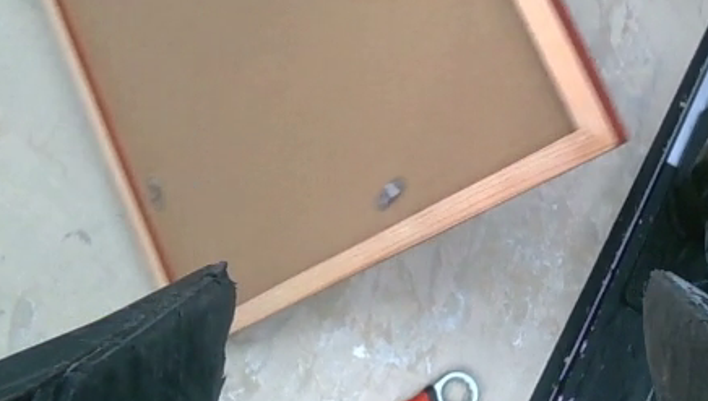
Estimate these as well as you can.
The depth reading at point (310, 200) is 39.2 centimetres.
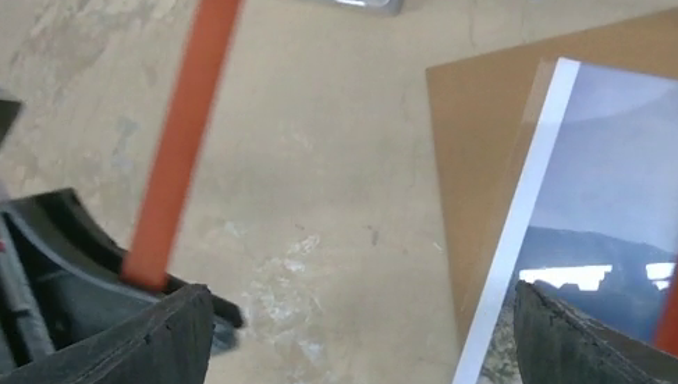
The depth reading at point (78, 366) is 9.1 centimetres.
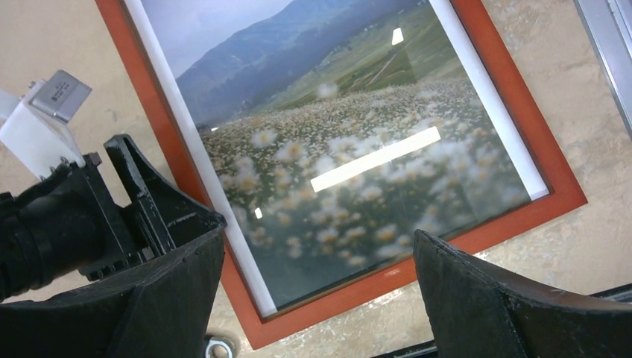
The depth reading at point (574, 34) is 29.5 centimetres.
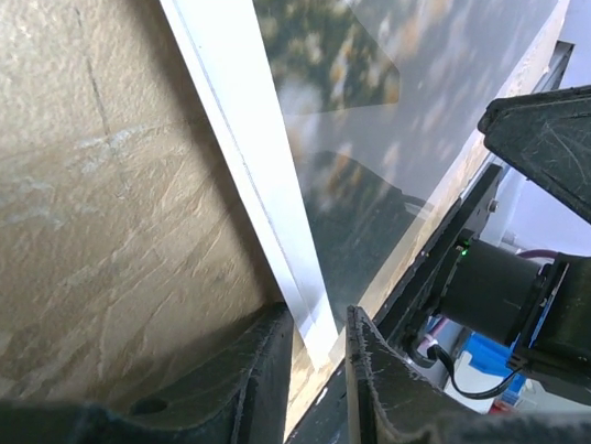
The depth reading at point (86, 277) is 8.4 centimetres.
